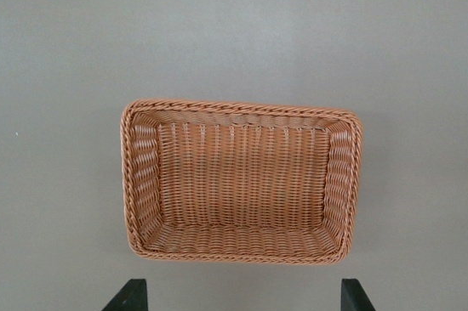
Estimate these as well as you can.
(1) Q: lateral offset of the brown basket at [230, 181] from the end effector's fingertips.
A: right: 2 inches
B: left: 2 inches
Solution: B
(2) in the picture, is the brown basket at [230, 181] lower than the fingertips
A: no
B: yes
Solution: A
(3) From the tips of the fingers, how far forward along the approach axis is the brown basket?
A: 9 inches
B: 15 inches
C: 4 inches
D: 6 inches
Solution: B
